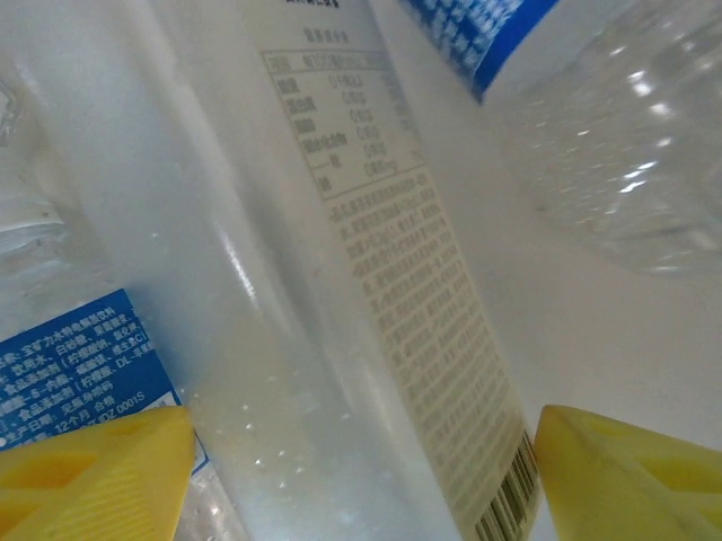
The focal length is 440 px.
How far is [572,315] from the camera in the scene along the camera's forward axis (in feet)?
0.388

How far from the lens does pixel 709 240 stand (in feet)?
0.359

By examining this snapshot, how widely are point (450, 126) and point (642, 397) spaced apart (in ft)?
0.294

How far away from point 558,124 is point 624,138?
0.63 inches

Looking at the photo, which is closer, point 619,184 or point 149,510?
point 149,510

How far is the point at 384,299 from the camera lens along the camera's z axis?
3.00 inches

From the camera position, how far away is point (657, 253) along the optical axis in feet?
0.367

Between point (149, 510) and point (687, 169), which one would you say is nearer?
point (149, 510)

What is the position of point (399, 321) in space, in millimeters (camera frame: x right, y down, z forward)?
(7, 9, 78)

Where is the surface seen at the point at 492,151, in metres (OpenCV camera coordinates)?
(0.034, -0.030, 0.113)

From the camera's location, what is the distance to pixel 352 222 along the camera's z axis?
0.244 feet

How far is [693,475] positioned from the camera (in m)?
0.070

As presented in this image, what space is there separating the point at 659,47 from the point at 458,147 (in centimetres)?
5.0

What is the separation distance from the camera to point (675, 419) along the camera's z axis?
120 mm

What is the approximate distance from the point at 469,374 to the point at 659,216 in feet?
0.219

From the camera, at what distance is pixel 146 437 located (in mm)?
77

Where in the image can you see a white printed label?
(372, 304)

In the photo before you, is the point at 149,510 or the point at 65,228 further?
the point at 65,228
